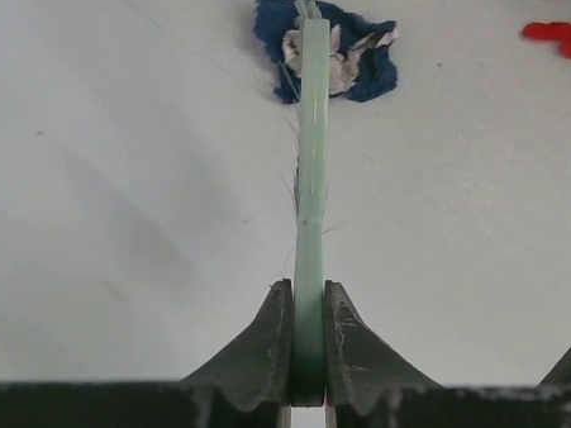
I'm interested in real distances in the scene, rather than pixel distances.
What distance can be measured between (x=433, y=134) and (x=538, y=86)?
0.347ft

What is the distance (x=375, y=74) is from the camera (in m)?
0.418

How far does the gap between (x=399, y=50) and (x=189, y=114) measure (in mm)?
190

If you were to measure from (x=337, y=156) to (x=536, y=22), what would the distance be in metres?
0.218

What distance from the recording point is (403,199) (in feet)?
1.366

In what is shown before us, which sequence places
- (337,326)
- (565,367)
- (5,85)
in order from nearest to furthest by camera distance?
(337,326) → (565,367) → (5,85)

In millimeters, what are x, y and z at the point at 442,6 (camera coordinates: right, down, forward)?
(139, -183, 432)

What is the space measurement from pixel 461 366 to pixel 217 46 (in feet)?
1.122

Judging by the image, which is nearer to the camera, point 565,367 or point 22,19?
point 565,367

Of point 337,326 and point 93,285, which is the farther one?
point 93,285

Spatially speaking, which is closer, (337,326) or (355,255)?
(337,326)

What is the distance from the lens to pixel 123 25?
0.433 m

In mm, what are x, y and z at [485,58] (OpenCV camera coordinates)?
(176, -137, 427)

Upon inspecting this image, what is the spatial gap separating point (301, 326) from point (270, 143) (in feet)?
0.994

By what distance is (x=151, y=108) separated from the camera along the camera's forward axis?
1.399 ft

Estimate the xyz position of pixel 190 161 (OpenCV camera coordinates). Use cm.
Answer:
(-7.9, -4.4, 42.2)

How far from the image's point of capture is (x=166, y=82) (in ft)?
1.405

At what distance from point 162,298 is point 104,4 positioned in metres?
0.256

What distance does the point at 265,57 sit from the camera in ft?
1.408

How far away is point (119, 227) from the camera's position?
0.417 meters

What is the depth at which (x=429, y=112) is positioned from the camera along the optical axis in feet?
1.388

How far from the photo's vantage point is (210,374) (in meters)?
0.086

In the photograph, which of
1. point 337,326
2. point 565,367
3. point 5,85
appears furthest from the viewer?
point 5,85
